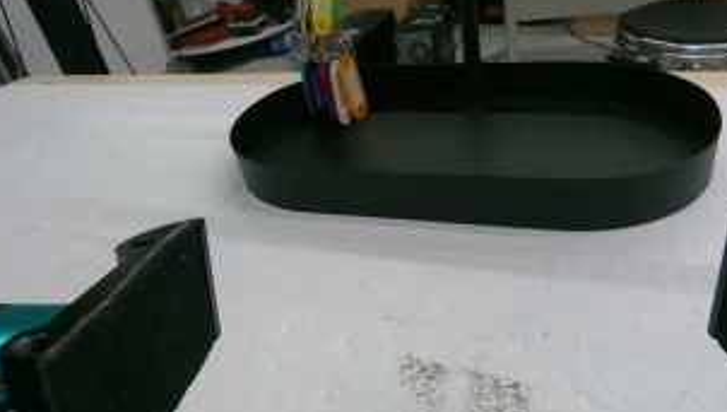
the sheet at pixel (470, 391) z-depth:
18.6 cm.
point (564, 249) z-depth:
24.0 cm.
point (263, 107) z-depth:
38.9 cm.
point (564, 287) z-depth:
22.0 cm.
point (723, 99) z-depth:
33.9 cm.
